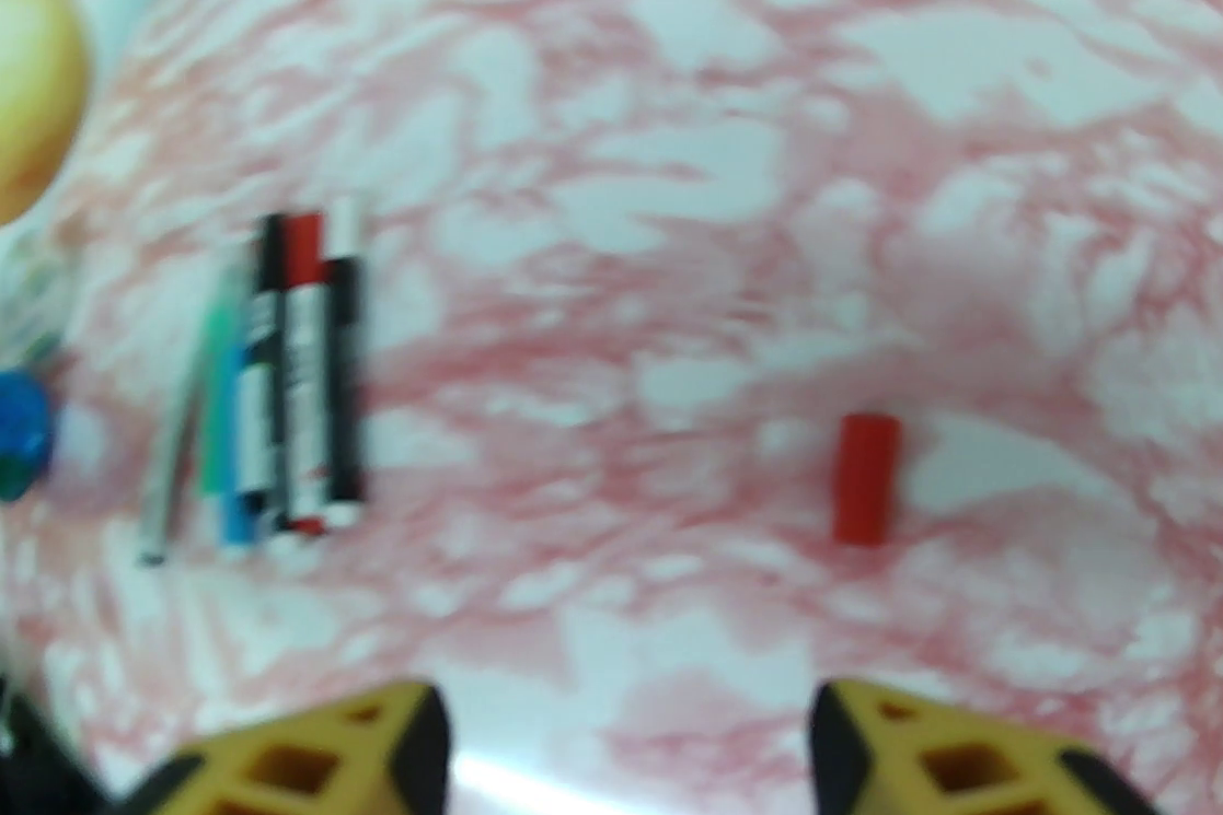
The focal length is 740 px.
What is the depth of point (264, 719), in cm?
26.5
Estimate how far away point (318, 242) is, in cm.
30.1
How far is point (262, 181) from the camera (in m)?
0.35
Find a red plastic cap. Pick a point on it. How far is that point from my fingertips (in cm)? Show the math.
Where the fingertips would meet: at (647, 729), depth ≈ 9.0 cm
Red plastic cap: at (866, 462), depth ≈ 20.1 cm
Ahead = object depth − fingertip depth = 20.1 − 9.0 = 11.1 cm
Right of the fingertips ≈ 6.5 cm
Down from the fingertips ≈ -2.2 cm
Distance = √(ahead² + right² + down²) = √(11.1² + 6.5² + (-2.2)²) = 13.0 cm
